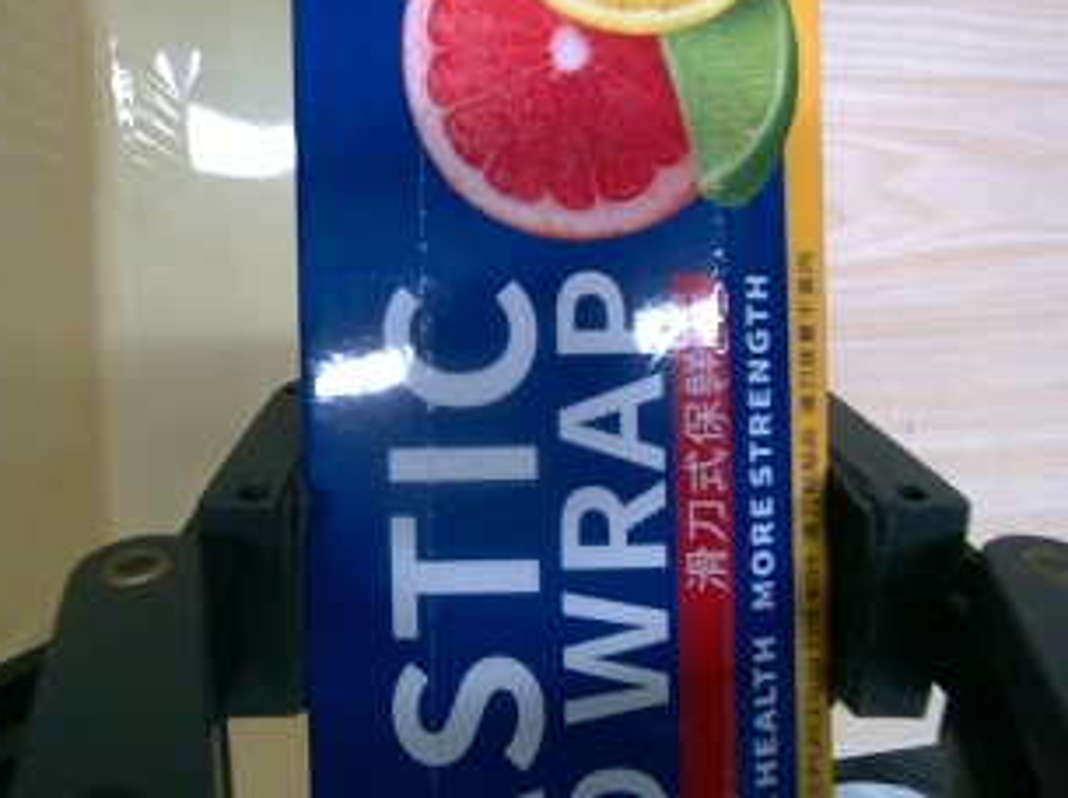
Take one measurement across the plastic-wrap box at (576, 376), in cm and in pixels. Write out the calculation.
Physical size ≈ 5.4 cm
Opposite edges: (305, 382), (820, 371)
Size in the image = √((820 − 305)² + (382 − 371)²) = 515 px
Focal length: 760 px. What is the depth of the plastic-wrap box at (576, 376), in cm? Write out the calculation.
Depth = focal length × physical size ÷ size in the image = 760 × 5.4 ÷ 515 = 8.0 cm
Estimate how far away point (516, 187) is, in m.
0.078
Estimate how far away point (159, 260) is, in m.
0.253
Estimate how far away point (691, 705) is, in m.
0.078
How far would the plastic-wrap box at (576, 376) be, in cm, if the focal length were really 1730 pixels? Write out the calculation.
Depth = focal length × physical size ÷ size in the image = 1730 × 5.4 ÷ 515 = 18.1 cm
